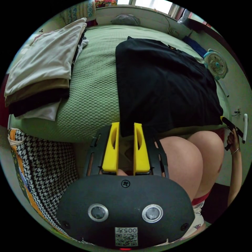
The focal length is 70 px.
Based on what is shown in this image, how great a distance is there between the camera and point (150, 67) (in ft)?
0.755

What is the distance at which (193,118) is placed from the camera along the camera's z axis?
240 mm

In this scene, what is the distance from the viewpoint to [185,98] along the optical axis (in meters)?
0.231

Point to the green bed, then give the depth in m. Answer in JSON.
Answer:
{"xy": [92, 99], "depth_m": 0.213}

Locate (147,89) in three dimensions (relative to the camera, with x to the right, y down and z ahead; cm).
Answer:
(6.6, -12.9, 22.3)

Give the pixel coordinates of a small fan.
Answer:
(216, 64)

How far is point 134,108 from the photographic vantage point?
22.2 centimetres

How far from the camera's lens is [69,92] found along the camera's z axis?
199 millimetres

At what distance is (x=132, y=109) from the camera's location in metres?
0.222

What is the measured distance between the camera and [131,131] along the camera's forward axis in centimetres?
23.3

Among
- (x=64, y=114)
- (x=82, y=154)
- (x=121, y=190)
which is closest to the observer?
(x=121, y=190)

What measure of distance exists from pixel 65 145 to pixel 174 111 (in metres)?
0.884

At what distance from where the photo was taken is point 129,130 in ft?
0.766

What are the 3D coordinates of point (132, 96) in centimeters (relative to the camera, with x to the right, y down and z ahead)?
(1.5, -10.0, 22.2)

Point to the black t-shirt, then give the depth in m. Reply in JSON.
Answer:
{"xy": [162, 86], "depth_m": 0.228}

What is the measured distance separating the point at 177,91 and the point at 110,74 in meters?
0.261

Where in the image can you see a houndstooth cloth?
(42, 168)

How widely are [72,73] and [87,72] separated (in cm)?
7.6

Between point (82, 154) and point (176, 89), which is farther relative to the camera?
point (82, 154)

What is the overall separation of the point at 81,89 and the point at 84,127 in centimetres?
13.1
